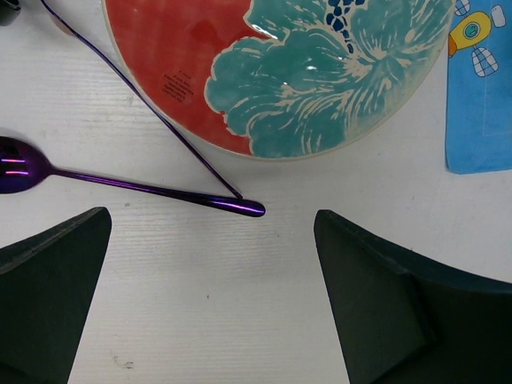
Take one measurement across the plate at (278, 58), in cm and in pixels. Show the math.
Actual size ≈ 19.4 cm
Edge pixels: (122, 58), (436, 58)
Size in the image = 436 - 122 = 314 px
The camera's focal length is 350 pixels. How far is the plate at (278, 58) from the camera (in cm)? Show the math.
Depth = focal length * actual size / size in the image = 350 * 19.4 / 314 = 21.6 cm
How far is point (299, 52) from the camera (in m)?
0.226
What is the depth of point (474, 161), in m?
0.255
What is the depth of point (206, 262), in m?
0.258
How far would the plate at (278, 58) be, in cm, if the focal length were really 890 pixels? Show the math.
Depth = focal length * actual size / size in the image = 890 * 19.4 / 314 = 55.0 cm
